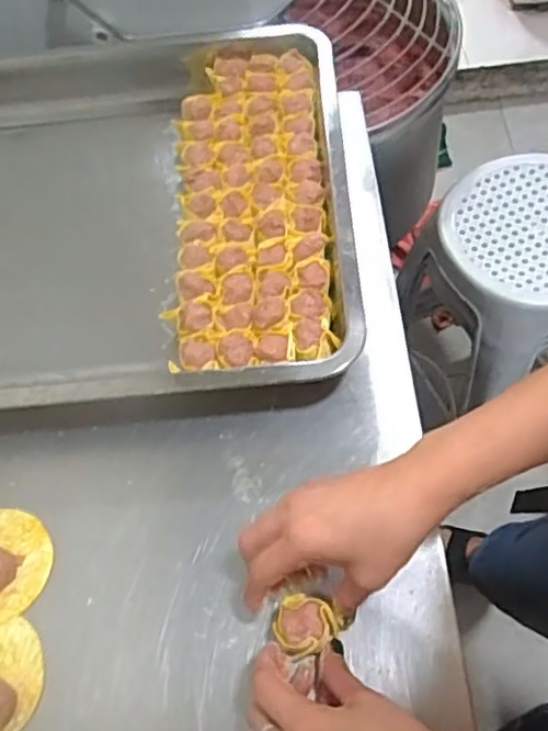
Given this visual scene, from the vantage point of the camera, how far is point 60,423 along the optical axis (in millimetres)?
551

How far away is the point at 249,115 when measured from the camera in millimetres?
653

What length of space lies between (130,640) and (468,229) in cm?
73.6

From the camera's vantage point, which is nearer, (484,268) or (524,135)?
(484,268)

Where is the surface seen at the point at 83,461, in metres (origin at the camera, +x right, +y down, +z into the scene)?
(-0.141, 0.071, 0.531)

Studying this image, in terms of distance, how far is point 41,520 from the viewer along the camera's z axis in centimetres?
50.8

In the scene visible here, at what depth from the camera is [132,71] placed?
0.71 m

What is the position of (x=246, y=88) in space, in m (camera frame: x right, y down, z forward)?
(-0.025, -0.262, 0.667)

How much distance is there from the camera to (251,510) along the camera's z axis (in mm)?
496

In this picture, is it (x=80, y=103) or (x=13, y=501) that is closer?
(x=13, y=501)

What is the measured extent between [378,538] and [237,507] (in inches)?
5.54

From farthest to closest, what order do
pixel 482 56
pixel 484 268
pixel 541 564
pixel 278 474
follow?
pixel 482 56 → pixel 484 268 → pixel 541 564 → pixel 278 474

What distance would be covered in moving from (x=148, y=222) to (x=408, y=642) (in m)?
0.42

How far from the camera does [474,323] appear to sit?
1006 mm

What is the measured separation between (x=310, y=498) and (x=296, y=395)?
0.465 ft

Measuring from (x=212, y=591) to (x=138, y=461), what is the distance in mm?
113

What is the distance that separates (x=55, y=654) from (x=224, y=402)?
205 millimetres

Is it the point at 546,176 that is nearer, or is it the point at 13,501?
the point at 13,501

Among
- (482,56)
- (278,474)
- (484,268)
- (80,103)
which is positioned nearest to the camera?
(278,474)

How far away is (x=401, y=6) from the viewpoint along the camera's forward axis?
92.8 cm

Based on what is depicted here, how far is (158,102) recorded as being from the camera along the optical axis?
2.375 feet

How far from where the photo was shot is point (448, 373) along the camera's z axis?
1.40m

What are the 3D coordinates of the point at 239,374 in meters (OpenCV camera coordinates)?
(-0.023, 0.006, 0.497)
